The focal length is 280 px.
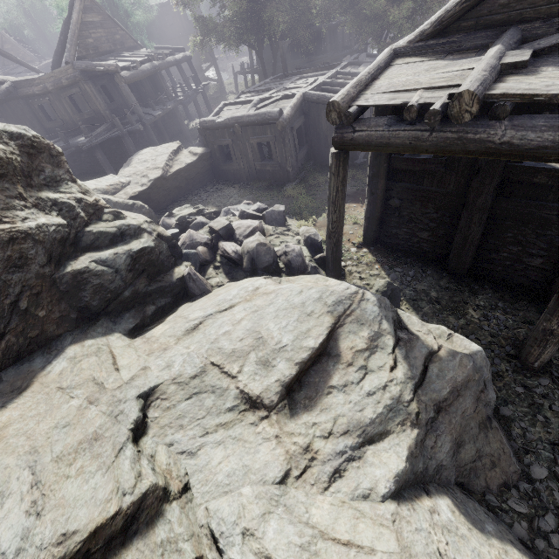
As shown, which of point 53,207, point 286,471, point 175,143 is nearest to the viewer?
point 286,471

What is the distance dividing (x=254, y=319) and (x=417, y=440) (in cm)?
323

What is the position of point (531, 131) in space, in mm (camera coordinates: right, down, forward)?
(3383, -1987, 3752)

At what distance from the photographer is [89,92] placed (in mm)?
15828

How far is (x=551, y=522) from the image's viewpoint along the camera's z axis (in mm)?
3945

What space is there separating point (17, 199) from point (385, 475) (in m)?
7.40

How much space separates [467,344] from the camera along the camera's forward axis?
5141 mm

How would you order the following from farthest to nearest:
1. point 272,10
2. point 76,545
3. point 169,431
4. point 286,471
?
point 272,10
point 169,431
point 286,471
point 76,545

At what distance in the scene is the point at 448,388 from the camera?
4.57 m

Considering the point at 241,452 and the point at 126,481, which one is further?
the point at 241,452

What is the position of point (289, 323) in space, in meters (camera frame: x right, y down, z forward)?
(0.18, 0.79, 5.02)

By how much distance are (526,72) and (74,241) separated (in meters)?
8.46

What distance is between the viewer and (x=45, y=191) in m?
5.66

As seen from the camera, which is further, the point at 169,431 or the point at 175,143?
the point at 175,143

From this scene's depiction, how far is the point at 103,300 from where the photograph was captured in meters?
5.94

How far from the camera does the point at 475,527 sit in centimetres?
375

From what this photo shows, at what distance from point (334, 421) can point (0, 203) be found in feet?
21.0

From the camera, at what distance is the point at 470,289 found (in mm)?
7191

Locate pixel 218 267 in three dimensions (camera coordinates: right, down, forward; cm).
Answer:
(-178, -35, 818)

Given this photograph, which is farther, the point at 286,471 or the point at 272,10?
the point at 272,10

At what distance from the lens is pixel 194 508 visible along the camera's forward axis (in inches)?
136

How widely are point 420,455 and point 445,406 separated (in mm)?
913

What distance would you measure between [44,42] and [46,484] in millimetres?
66011
